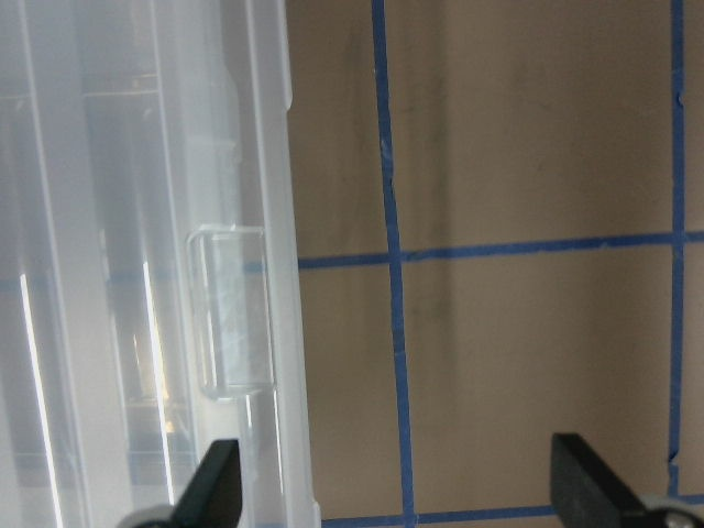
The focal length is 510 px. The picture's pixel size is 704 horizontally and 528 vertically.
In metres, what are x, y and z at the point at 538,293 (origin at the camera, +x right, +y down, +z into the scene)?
(0.156, 0.025, 0.433)

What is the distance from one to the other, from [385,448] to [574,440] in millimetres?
337

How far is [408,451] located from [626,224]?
26.8cm

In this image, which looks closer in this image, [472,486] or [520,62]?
[520,62]

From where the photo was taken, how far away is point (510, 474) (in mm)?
456

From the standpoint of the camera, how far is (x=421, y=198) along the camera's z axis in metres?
0.42

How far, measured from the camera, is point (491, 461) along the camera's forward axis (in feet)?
1.49

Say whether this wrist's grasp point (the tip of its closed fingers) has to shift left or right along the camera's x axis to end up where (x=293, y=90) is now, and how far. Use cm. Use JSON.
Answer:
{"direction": "left", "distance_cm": 6.1}

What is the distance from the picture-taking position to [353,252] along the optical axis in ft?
1.41

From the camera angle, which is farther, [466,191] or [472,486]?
[472,486]

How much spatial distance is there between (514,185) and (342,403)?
0.773ft

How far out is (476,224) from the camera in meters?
0.43

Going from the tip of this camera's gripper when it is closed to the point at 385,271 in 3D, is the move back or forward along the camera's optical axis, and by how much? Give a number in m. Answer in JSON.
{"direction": "forward", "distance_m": 0.271}

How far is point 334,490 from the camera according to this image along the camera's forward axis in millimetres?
458

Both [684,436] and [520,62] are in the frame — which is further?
[684,436]

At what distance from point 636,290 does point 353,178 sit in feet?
0.84

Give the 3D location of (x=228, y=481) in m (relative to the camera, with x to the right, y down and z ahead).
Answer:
(-0.033, 0.056, 0.132)

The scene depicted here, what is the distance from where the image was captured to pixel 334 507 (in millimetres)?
460

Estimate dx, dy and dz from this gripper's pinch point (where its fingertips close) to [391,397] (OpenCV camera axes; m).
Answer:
(0.020, 0.059, 0.286)

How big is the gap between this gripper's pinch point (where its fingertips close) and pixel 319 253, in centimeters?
28.0

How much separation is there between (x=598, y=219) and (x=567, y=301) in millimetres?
74

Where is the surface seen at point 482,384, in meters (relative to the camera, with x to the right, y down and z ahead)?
(0.111, 0.105, 0.445)

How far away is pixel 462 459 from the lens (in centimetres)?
45.4

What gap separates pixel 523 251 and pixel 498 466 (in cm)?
19.4

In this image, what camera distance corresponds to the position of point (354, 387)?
445mm
